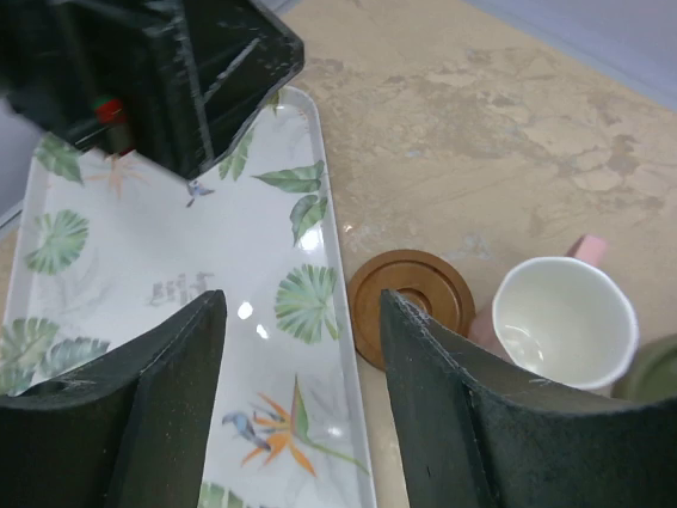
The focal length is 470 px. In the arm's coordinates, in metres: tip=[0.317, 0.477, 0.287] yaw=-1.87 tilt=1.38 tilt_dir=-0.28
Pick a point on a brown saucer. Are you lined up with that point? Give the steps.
Brown saucer: pixel (429, 282)
Where the gripper would land if lowered straight down: (335, 421)
Error right in the image ≈ 0.084 m
Error up in the image ≈ 0.111 m
Image right, in the arm's axes = (cos(yaw), sin(yaw)) = (cos(-1.87), sin(-1.87)) = (-0.295, -0.956)
Image up, in the arm's axes = (-sin(yaw), cos(yaw)) = (0.956, -0.295)
Move = error right × image right + error up × image up = 0.084 × (-0.295, -0.956) + 0.111 × (0.956, -0.295) = (0.081, -0.113) m
Goal = tip + move = (0.317, 0.477) + (0.081, -0.113) = (0.398, 0.364) m
Distance to move = √(0.081² + (-0.113)²) = 0.139 m
Lined up (within 0.02 m)? 0.139 ≥ 0.02, so no
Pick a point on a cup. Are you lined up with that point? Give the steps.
Cup: pixel (559, 318)
Where the gripper would land if lowered straight down: (335, 421)
Error right in the image ≈ 0.159 m
Error up in the image ≈ 0.055 m
Image right, in the arm's axes = (cos(yaw), sin(yaw)) = (cos(-1.87), sin(-1.87)) = (-0.295, -0.956)
Image up, in the arm's axes = (-sin(yaw), cos(yaw)) = (0.956, -0.295)
Move = error right × image right + error up × image up = 0.159 × (-0.295, -0.956) + 0.055 × (0.956, -0.295) = (0.006, -0.168) m
Goal = tip + move = (0.317, 0.477) + (0.006, -0.168) = (0.323, 0.309) m
Distance to move = √(0.006² + (-0.168)²) = 0.168 m
Lined up (within 0.02 m)? 0.168 ≥ 0.02, so no
